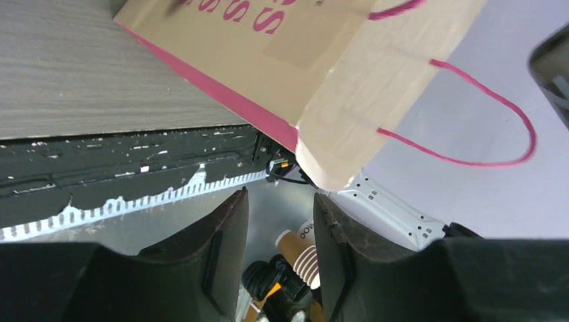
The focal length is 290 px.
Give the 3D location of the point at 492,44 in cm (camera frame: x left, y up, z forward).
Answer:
(-43.9, 24.9, 60.4)

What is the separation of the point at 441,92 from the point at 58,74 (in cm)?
71.9

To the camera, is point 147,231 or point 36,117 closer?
point 36,117

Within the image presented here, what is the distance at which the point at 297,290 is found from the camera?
79.5 cm

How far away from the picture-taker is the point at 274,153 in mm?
607

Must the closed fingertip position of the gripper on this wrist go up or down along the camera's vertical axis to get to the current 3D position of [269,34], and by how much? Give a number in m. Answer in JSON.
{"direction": "up", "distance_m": 0.096}

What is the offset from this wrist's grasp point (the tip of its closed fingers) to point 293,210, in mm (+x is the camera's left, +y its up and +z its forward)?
(-28, -116, 668)

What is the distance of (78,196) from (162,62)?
198mm

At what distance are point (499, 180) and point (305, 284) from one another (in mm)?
534

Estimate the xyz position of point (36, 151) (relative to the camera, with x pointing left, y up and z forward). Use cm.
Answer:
(26.4, 1.2, 30.6)

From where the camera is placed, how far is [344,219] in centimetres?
10.3

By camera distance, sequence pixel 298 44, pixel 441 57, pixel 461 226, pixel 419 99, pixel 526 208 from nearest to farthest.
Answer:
pixel 298 44
pixel 441 57
pixel 461 226
pixel 526 208
pixel 419 99

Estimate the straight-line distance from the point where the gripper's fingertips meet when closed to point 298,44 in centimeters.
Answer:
8.5

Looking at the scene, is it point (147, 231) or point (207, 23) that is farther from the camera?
point (147, 231)

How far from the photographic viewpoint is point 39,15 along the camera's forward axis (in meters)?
0.255

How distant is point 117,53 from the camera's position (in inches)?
12.31

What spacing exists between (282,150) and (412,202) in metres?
0.395

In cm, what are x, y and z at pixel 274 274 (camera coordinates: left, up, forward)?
(2.8, -30.6, 79.1)

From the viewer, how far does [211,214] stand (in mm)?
108

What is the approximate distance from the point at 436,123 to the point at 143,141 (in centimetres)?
63.9

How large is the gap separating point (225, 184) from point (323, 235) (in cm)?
45.6

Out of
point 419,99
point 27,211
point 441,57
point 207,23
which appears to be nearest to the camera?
point 207,23

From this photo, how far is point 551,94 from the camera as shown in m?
0.205

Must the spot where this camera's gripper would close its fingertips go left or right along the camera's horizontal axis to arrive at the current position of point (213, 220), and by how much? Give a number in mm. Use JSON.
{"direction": "left", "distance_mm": 23}

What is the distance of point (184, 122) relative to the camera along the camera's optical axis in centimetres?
41.9

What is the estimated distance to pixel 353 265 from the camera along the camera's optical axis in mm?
64

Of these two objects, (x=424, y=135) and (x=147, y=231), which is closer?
(x=147, y=231)
